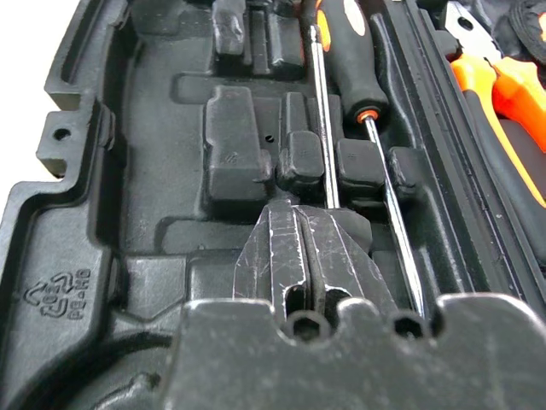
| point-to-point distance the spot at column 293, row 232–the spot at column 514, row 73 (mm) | 150 |
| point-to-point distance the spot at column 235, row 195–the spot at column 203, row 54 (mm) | 88 |
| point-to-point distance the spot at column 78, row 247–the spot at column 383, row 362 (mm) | 89 |
